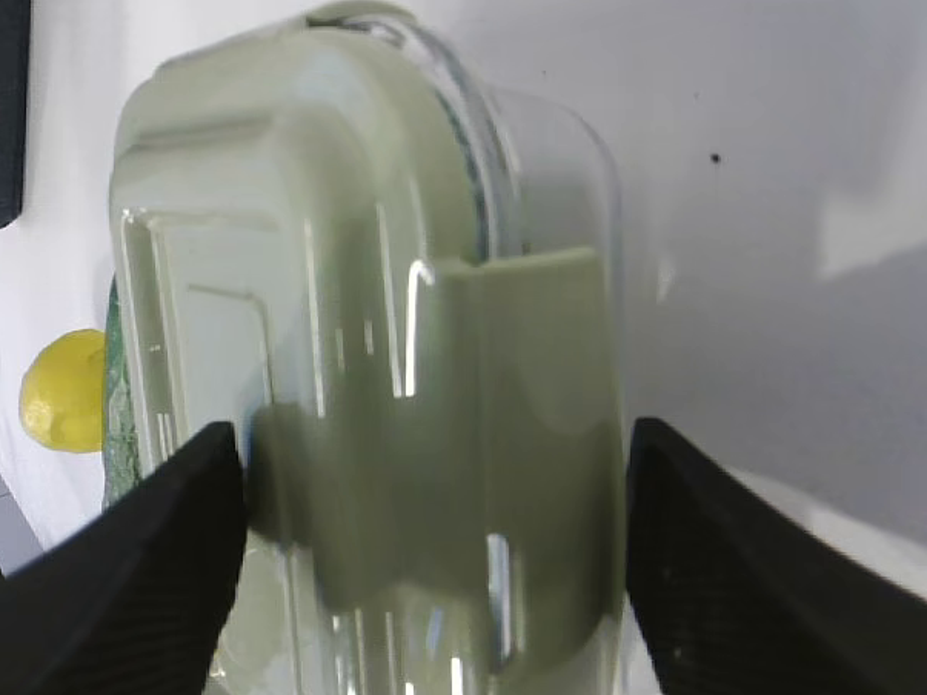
Input: What's the depth to the yellow fruit?
(A) 7.9 inches
(B) 12.8 inches
Output: (B)
Input: How far do the fingertips need to slide left or right to match up with the yellow fruit?
(A) right 6.1 inches
(B) left 6.1 inches
Output: (B)
